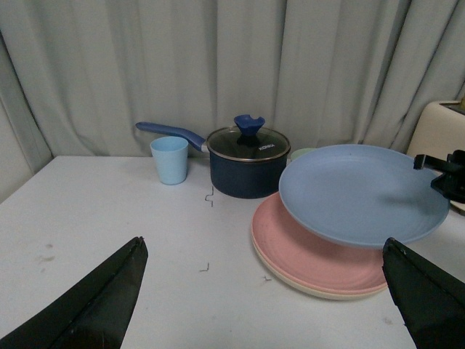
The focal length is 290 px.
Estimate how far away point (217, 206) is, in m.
0.552
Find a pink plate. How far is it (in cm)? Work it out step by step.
Location: (322, 268)
Opposite edges: (252, 221), (378, 291)
Span in the image = √((378 - 252)² + (291 - 221)²) = 144 px
Actual span ≈ 19.2 cm
Distance from the camera = focal length × actual span / span in the image = 290 × 19.2 / 144 = 38.7 cm
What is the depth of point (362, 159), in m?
0.477
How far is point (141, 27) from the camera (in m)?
0.530
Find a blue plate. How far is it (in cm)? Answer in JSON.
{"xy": [359, 195], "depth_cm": 42.8}
